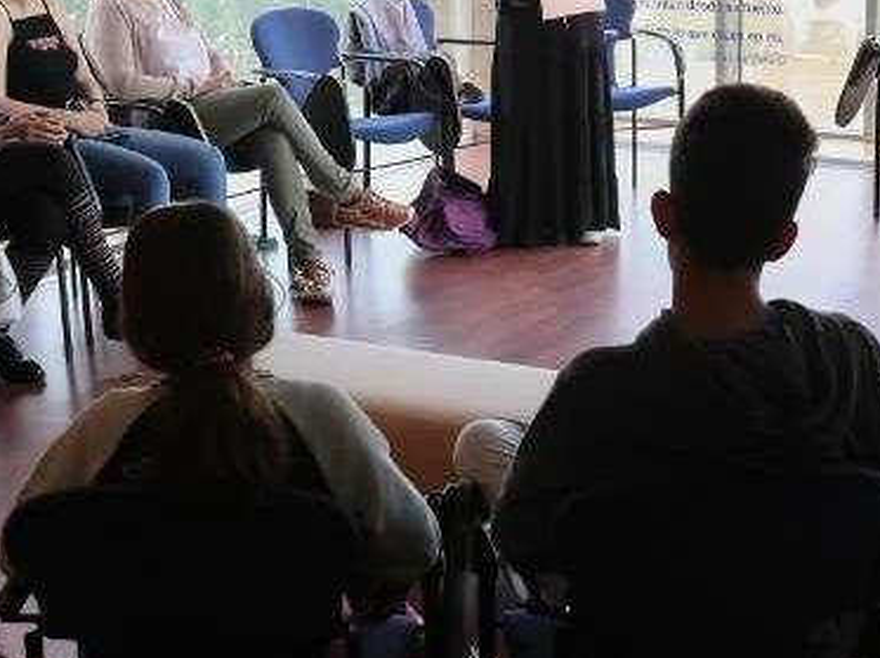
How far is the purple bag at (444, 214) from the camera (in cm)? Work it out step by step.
Endpoints: (402, 230), (495, 230)
Actual size ≈ 32.0 cm
Apparent size = 495 − 402 = 93 px
Focal length ≈ 2060 px
Depth = focal length × actual size / apparent size = 2060 × 32.0 / 93 = 708.8 cm
